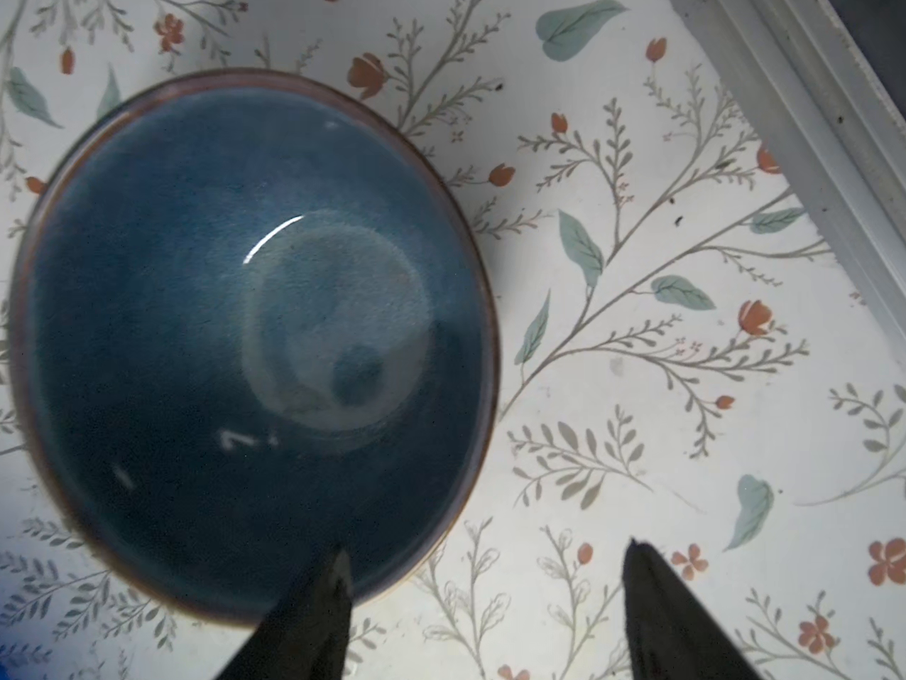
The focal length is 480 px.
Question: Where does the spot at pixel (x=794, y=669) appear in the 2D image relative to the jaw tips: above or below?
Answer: below

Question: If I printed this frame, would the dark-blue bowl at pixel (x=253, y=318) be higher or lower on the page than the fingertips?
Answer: higher

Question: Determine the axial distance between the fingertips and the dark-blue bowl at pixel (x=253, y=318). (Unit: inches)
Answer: 4.3 inches

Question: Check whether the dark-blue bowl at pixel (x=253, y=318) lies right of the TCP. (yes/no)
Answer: no

